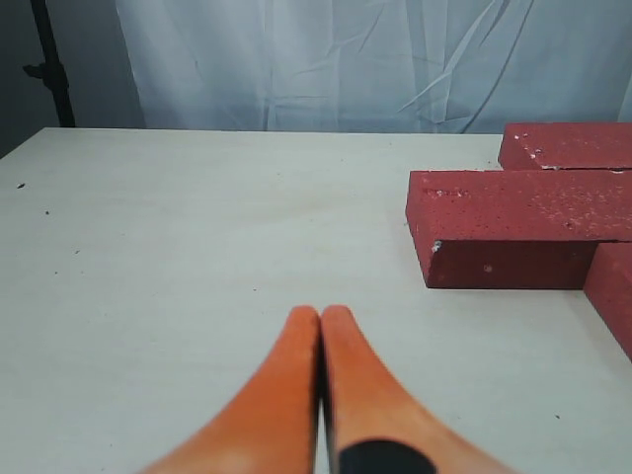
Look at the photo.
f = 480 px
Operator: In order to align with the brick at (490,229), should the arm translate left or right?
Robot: Right.
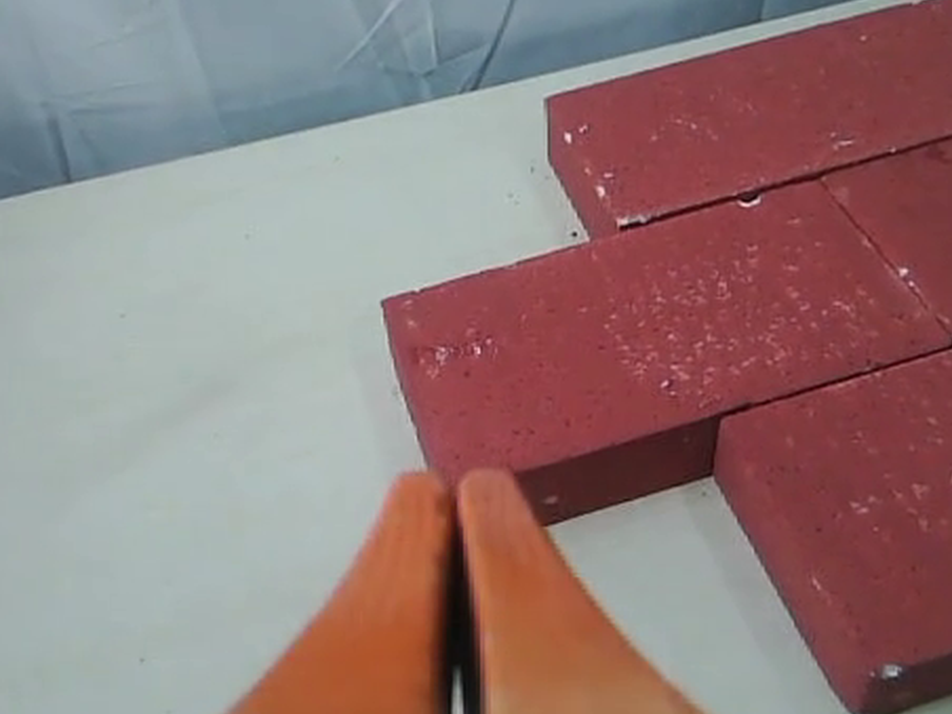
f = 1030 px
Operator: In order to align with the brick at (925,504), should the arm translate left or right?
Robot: Right.
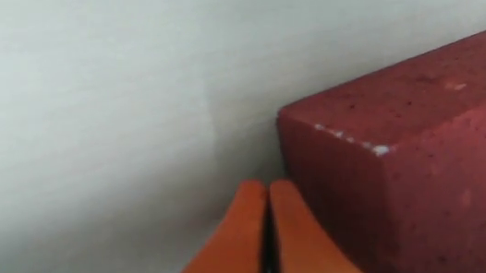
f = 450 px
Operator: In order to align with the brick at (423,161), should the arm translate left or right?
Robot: Right.
